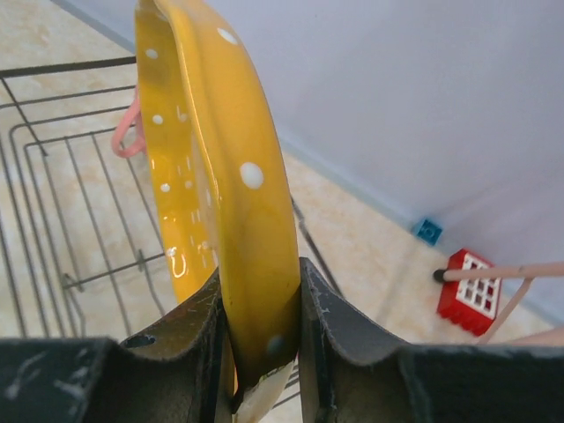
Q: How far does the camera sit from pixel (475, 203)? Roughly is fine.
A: around 0.52 metres
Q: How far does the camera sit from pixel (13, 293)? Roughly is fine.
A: around 0.38 metres
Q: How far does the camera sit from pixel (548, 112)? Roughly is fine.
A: around 0.40 metres
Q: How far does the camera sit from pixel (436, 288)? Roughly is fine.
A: around 0.52 metres
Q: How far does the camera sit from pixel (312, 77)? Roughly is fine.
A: around 0.51 metres
